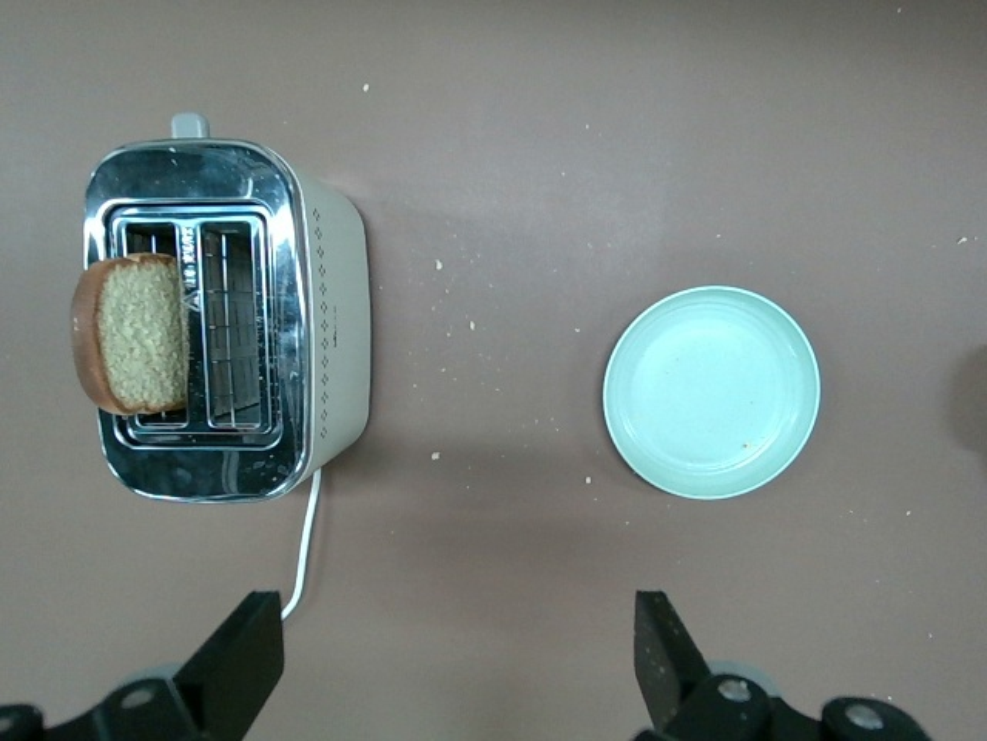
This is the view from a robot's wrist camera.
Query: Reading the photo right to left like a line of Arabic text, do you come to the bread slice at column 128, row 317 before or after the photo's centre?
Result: after
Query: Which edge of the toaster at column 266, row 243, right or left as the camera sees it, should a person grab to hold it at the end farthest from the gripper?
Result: left
